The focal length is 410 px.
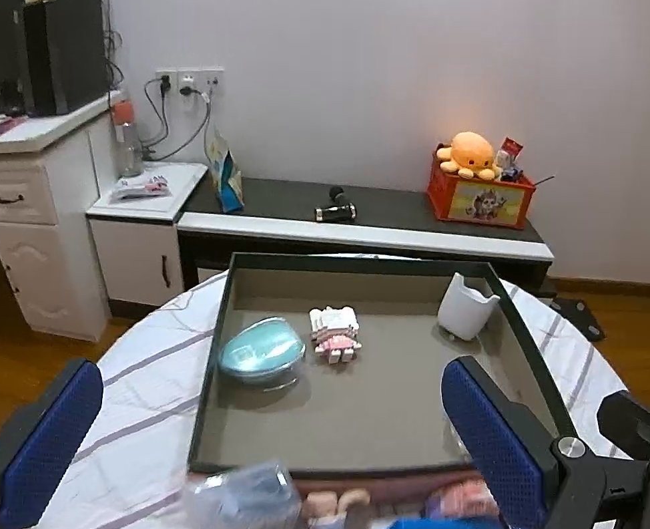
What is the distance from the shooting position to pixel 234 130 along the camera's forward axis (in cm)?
134.8

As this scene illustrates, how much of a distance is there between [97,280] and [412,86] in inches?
48.64

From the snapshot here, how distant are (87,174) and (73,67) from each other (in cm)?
34.5

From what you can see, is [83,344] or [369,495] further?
[83,344]

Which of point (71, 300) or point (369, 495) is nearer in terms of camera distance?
point (369, 495)

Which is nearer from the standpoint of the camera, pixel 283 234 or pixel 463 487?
pixel 463 487

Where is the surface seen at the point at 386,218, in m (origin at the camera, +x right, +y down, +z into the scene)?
(0.194, -0.142, 1.271)

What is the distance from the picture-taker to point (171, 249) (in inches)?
46.09

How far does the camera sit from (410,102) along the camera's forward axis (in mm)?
1297

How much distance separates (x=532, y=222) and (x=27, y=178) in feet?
5.83

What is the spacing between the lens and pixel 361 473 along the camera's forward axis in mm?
232

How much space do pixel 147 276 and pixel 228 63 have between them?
2.468ft

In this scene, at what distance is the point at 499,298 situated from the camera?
15.51 inches

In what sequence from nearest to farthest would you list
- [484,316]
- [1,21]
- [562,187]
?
[484,316] → [1,21] → [562,187]

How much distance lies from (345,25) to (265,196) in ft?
2.03

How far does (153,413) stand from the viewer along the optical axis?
0.30 metres

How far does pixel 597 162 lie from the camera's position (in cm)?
138.6

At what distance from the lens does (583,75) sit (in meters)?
1.20

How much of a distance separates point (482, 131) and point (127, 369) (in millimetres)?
1378

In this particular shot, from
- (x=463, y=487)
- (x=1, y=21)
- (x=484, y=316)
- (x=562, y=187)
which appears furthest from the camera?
(x=562, y=187)

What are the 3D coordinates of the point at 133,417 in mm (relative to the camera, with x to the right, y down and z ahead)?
(-153, 129, 296)

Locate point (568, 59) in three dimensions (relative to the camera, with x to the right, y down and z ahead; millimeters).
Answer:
(918, -711, 1172)

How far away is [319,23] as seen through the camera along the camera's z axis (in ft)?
3.77
